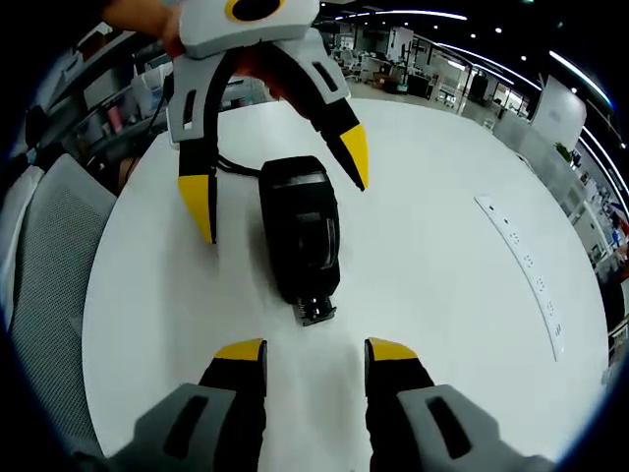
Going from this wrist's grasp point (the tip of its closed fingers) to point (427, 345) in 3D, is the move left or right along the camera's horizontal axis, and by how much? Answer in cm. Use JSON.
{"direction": "right", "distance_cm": 8.4}

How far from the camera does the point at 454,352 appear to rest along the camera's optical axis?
131 millimetres

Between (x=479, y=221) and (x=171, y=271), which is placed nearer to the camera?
(x=171, y=271)

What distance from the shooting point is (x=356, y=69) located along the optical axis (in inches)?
139.40

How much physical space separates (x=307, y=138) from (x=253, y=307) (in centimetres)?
27.8

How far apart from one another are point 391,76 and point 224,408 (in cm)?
516.0

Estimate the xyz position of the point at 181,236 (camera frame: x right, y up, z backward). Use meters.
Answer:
(-0.147, 0.007, -0.189)

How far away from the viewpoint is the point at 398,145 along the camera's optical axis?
1.054 ft

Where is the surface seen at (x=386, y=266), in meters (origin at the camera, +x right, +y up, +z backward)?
(0.061, -0.021, -0.179)

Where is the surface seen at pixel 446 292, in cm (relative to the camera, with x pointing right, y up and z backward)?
(12.0, -4.6, -16.5)

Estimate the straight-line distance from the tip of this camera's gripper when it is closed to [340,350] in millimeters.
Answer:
23

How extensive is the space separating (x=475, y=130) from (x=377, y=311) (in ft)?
2.532

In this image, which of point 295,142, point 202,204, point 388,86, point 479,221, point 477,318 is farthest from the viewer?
point 388,86

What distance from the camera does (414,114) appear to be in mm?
462

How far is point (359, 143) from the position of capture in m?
0.130

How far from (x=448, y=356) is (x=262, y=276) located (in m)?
0.173

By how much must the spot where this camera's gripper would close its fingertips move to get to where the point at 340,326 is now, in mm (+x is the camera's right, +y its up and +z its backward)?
(13, -1, -22)

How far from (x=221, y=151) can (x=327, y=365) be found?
0.328 meters

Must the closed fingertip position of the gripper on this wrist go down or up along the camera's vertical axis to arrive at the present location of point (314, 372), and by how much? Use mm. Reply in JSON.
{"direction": "down", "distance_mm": 29}

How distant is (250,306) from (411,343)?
0.131 m

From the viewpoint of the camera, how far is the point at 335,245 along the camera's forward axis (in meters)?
0.119

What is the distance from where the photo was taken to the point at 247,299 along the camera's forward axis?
0.157 meters

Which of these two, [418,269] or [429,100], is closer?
[418,269]

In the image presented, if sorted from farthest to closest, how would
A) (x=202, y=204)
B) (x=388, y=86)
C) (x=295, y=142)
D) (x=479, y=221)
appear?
1. (x=388, y=86)
2. (x=295, y=142)
3. (x=479, y=221)
4. (x=202, y=204)

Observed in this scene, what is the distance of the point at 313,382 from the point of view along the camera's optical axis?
0.123 meters

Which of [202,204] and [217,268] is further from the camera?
[217,268]

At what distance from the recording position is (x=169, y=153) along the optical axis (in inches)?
11.89
